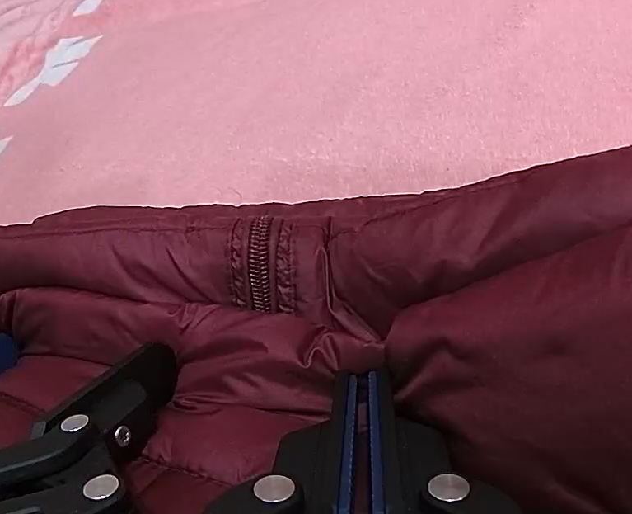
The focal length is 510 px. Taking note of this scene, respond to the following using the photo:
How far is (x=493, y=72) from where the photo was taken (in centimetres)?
19.8

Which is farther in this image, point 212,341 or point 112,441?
point 212,341

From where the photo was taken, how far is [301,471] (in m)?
0.084

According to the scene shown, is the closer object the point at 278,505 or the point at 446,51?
the point at 278,505

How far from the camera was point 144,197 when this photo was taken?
233 millimetres

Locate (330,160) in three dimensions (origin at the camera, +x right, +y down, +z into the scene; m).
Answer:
(0.005, -0.038, 0.198)

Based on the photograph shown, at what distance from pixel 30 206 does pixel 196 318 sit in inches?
8.06

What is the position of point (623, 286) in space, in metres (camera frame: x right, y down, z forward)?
(0.052, 0.005, 0.076)

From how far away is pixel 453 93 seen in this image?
7.81 inches

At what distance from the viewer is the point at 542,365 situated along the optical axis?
8.2cm

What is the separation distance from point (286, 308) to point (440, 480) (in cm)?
6.6

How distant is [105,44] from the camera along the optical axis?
17.01 inches

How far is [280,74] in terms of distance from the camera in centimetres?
26.1

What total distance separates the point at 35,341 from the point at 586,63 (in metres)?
0.241

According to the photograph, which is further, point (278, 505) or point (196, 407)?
point (196, 407)

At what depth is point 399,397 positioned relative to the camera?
103mm

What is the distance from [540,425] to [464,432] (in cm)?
1.6

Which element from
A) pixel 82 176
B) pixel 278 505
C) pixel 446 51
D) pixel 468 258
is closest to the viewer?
pixel 278 505

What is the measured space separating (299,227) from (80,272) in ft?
0.251

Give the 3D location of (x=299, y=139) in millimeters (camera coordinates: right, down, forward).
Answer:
(-8, -50, 215)

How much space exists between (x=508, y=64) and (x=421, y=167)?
0.071m

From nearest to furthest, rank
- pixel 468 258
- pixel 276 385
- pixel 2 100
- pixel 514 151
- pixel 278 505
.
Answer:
pixel 278 505 → pixel 468 258 → pixel 276 385 → pixel 514 151 → pixel 2 100

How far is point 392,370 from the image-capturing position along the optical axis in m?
0.108
